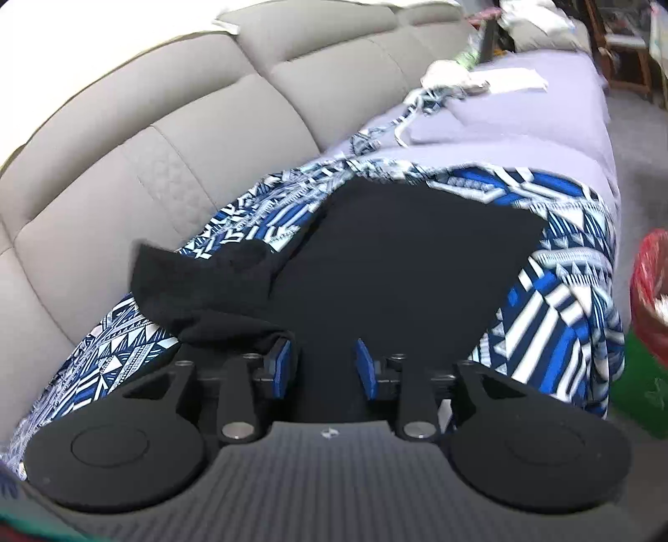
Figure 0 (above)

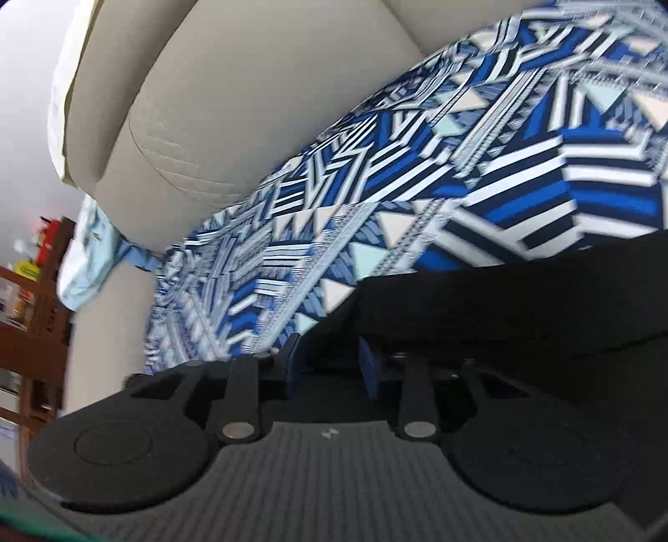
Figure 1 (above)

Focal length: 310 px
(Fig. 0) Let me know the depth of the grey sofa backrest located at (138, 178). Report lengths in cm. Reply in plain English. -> Depth: 43.8 centimeters.
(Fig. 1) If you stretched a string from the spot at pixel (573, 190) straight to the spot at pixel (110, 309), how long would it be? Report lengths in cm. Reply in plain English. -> Close to 75.5 centimeters.
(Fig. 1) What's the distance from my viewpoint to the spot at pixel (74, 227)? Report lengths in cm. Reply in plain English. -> The camera is 107.4 centimeters from the spot at pixel (74, 227).
